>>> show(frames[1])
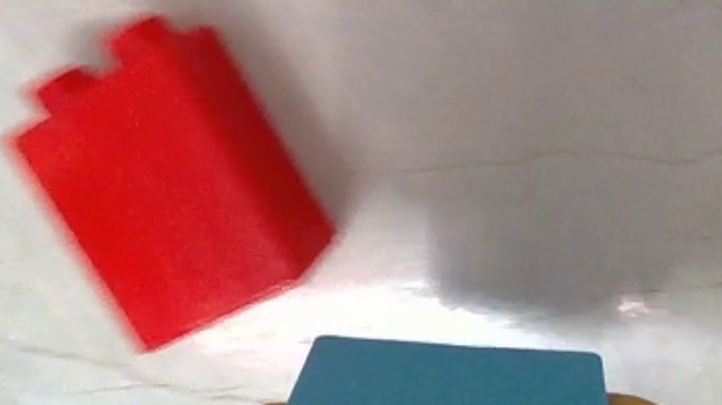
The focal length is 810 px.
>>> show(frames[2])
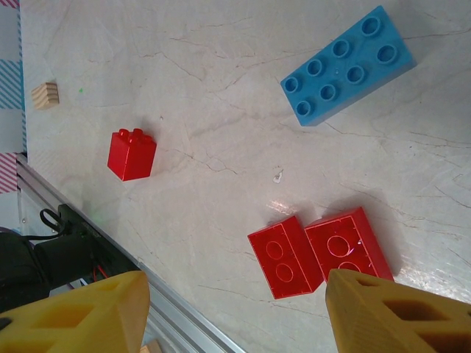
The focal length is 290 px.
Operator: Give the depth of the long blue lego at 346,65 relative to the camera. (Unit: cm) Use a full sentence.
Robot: The estimated depth of the long blue lego at 346,65 from the camera is 15 centimetres.
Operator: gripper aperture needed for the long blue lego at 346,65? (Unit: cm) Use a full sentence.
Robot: To fit around the long blue lego at 346,65, the fingers should spread 3 centimetres.
